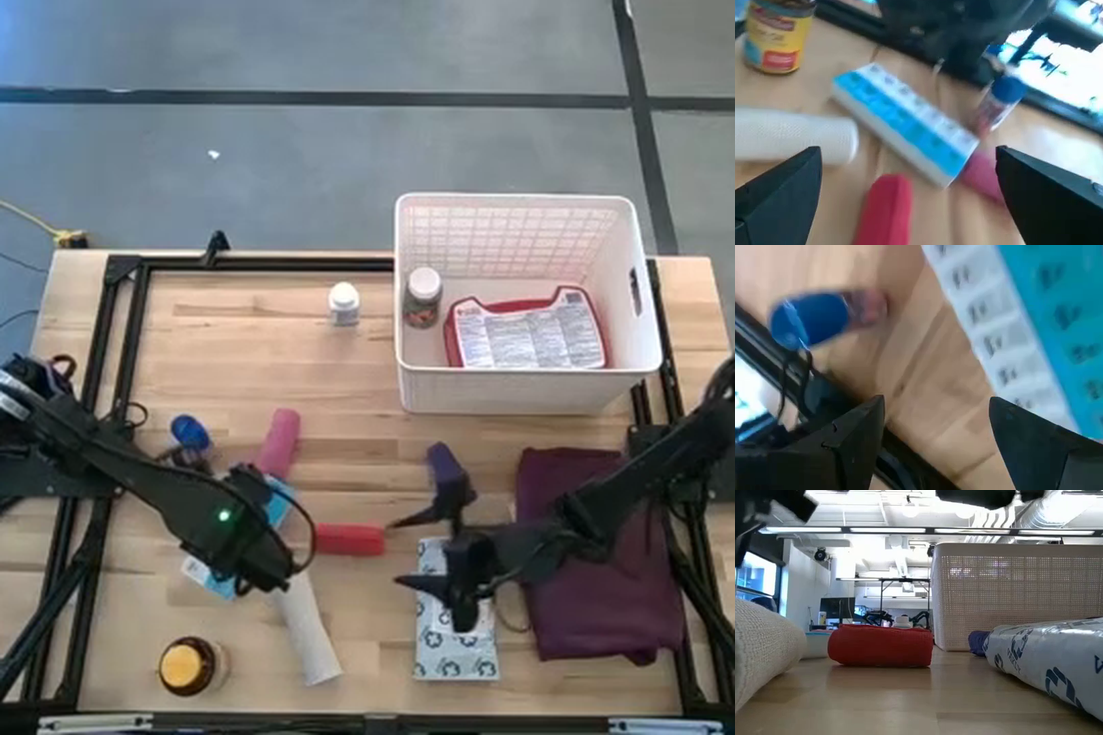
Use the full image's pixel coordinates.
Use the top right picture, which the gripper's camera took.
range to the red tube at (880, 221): 24 centimetres.
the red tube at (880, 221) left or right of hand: Left.
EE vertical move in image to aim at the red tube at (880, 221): Down.
